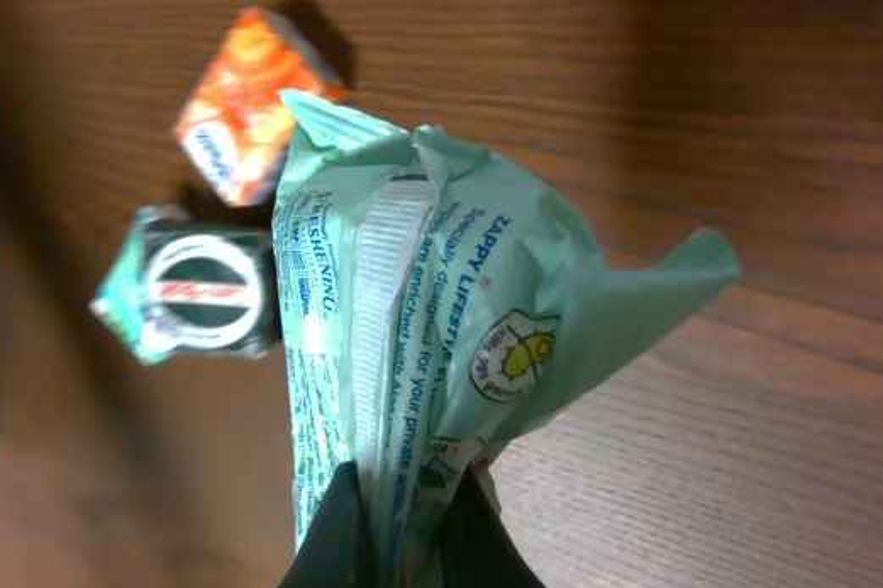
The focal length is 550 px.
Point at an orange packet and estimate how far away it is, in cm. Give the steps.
Pixel: (236, 124)
Opposite edges: (201, 173), (304, 40)
Size in the image = √((304 − 201)² + (173 − 40)²) = 168 px
Actual size ≈ 7.8 cm
Depth = focal length × actual size ÷ size in the image = 550 × 7.8 ÷ 168 = 25.5 cm
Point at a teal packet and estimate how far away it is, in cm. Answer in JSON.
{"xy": [463, 316], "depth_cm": 7.7}
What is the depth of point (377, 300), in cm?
8.0
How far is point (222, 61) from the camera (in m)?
0.240
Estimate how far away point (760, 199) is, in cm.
17.7
